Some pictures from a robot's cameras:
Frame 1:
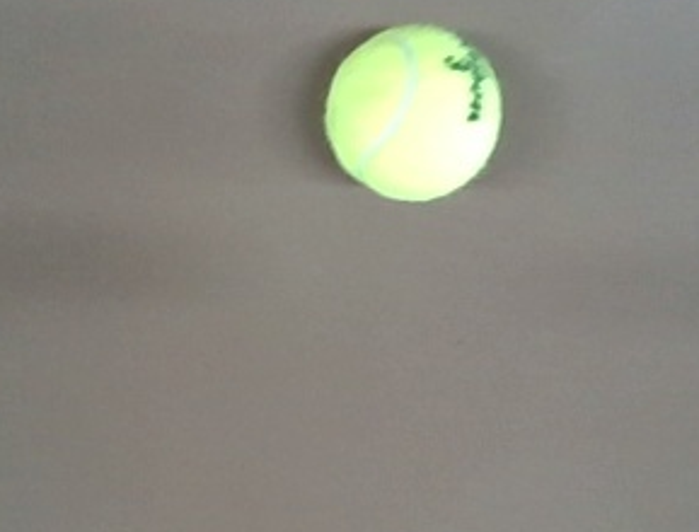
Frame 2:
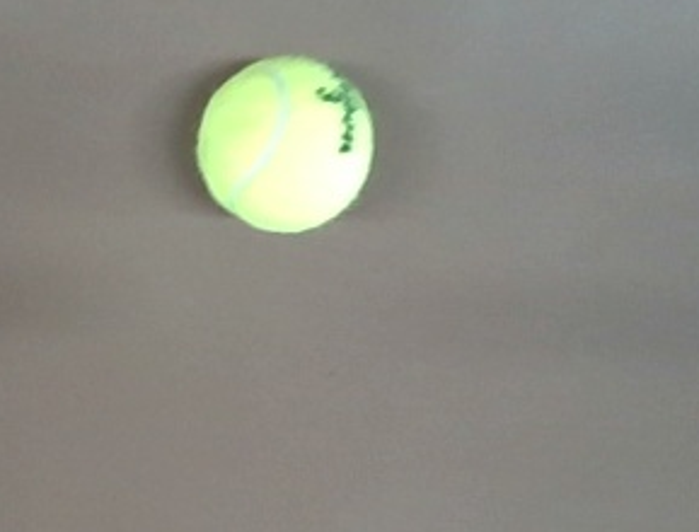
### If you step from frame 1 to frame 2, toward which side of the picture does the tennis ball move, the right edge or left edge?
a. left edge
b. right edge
a

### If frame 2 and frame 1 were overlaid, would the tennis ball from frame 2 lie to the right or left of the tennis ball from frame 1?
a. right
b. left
b

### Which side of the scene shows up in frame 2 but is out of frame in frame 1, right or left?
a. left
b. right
b

